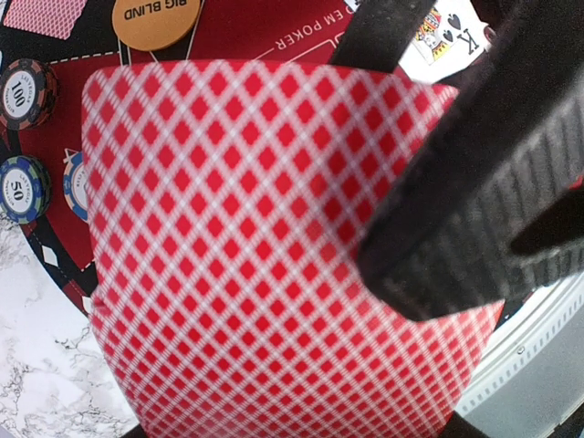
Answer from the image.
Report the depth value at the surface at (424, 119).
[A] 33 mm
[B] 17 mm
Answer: [A] 33 mm
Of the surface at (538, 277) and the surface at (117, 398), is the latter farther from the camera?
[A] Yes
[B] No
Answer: [A] Yes
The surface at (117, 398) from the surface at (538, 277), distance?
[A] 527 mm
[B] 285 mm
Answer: [B] 285 mm
